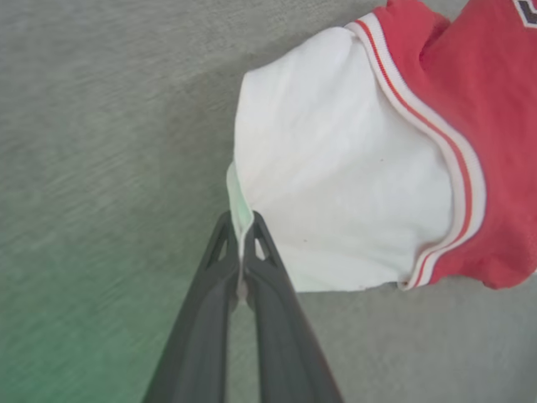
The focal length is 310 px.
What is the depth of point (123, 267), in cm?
10.8
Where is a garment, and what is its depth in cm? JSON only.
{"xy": [490, 79], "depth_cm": 15.8}
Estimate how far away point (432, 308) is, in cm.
18.3
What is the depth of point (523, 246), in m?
0.156
